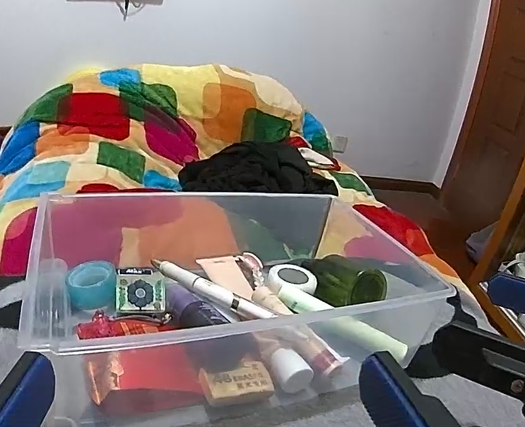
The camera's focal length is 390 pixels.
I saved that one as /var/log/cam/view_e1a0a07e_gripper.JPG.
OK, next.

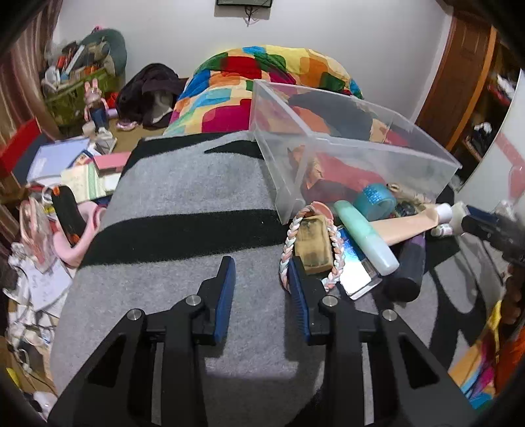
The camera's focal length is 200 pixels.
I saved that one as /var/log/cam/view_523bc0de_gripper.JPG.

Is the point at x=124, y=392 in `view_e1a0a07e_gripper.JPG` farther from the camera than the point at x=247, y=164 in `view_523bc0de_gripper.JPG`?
no
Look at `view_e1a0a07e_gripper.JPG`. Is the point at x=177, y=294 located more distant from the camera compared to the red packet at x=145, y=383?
yes
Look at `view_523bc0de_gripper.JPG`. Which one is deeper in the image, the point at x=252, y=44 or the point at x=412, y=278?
the point at x=252, y=44
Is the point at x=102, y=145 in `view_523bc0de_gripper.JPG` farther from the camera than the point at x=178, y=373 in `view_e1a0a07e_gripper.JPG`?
yes
